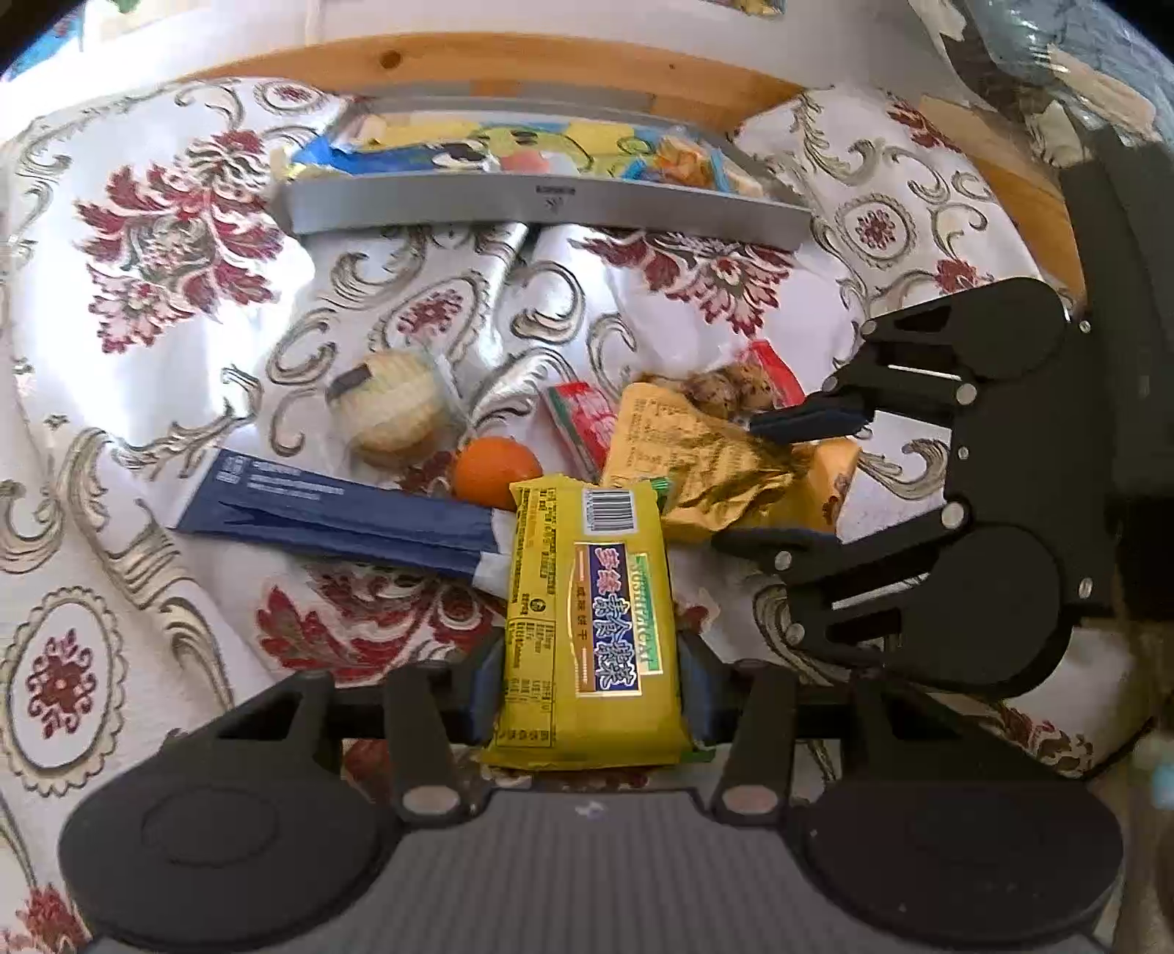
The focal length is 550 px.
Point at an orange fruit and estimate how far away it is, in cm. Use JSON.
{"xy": [494, 470], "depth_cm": 20.9}
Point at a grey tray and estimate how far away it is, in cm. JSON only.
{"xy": [544, 208], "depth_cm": 29.3}
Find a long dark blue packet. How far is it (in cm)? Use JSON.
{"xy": [331, 513], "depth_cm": 19.0}
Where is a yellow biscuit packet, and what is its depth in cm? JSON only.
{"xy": [587, 624], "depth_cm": 14.6}
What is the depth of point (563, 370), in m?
0.258
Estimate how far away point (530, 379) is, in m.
0.245
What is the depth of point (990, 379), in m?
0.125
